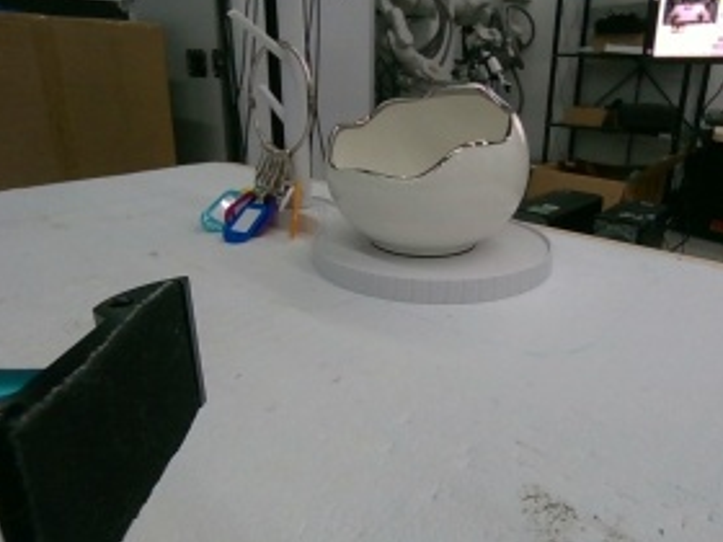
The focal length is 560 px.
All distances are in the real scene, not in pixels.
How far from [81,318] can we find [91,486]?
27.6 cm

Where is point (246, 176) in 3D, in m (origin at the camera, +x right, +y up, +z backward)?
(-0.136, 0.113, -0.687)

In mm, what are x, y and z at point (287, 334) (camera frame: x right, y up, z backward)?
(-37, -32, -292)

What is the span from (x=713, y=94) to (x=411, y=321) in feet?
10.460

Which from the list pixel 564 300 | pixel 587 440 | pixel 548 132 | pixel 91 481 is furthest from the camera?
pixel 548 132

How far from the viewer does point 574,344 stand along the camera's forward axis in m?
0.272

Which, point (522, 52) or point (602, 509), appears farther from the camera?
point (522, 52)

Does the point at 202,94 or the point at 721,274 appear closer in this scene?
the point at 721,274

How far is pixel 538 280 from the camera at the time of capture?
34.6 centimetres

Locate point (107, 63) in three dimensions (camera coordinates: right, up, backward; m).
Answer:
(-0.716, 0.589, -1.645)

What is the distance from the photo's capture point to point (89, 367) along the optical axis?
64mm

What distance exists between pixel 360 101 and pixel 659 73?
182.9 centimetres

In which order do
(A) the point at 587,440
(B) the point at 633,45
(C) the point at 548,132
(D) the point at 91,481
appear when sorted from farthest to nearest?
1. (C) the point at 548,132
2. (B) the point at 633,45
3. (A) the point at 587,440
4. (D) the point at 91,481

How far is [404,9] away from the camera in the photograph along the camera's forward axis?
2589mm

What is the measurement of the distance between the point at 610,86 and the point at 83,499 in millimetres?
3510

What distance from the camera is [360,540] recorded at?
163 millimetres

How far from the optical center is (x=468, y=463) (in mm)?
193

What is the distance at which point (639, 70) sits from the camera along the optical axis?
2.978 m

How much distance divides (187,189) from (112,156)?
1.245m

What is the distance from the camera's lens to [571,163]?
2.790m

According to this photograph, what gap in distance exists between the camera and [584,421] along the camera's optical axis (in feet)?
0.699

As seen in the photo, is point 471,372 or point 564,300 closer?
point 471,372

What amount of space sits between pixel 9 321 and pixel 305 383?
0.177 meters
